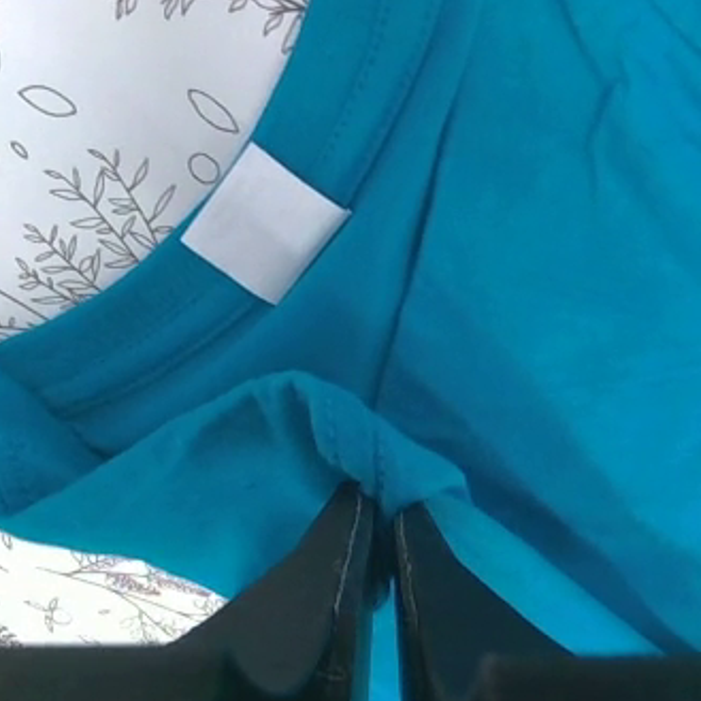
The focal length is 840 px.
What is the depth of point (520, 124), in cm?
16.0
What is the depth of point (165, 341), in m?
0.178
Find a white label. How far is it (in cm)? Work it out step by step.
Pixel: (263, 224)
Edge pixels: (228, 275), (299, 179)
Size in pixels = sqrt((299 - 228)^2 + (275 - 179)^2) = 119 px
True size ≈ 2.4 cm
Depth = focal length * true size / size in pixels = 840 * 2.4 / 119 = 16.9 cm
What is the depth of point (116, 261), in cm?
17.6
